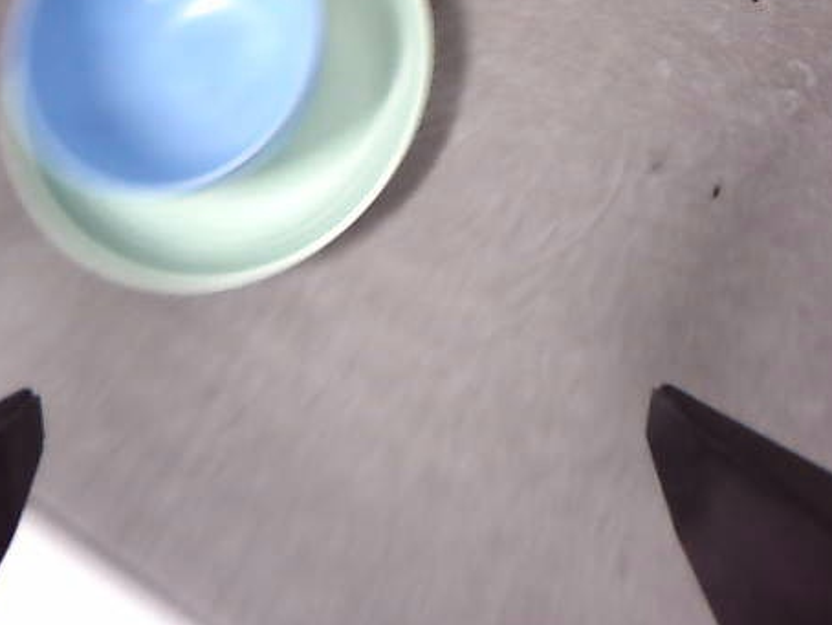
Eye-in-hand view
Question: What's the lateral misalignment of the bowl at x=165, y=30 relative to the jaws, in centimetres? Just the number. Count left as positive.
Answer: 8.3

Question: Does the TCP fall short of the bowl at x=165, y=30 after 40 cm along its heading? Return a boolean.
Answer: False

